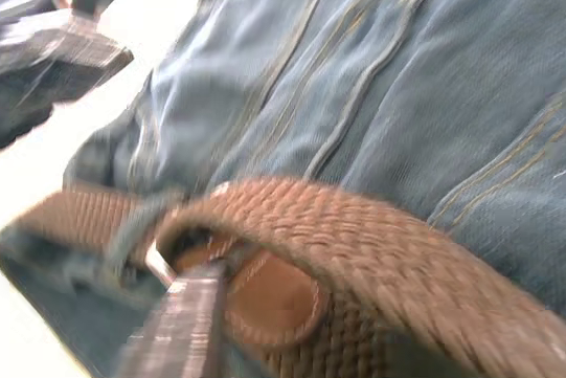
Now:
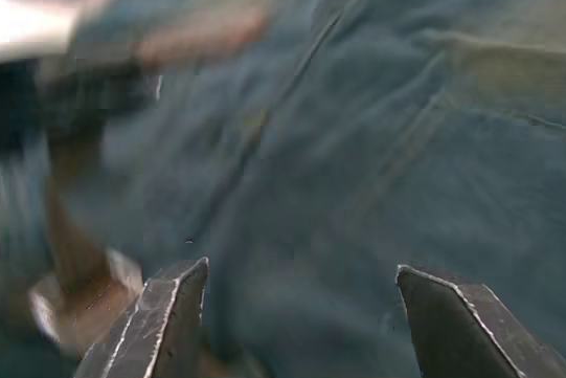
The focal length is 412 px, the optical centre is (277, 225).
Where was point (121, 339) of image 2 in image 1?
on the gripper
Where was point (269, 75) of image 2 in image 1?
out of view
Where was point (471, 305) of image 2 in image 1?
on the gripper
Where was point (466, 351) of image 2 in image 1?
on the gripper
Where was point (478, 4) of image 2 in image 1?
out of view
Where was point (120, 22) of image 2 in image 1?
out of view
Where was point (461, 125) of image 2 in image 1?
out of view
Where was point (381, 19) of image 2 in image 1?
out of view
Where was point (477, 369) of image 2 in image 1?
on the gripper
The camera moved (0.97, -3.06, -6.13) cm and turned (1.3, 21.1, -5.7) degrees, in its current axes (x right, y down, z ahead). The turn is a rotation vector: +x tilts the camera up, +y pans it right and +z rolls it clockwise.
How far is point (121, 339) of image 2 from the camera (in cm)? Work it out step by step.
Same point in image 1: it moves with the camera, so can't triangulate
Depth ≈ 6.5 cm
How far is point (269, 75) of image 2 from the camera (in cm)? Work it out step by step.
Same point in image 1: out of view, so can't triangulate
Depth ≈ 27.5 cm
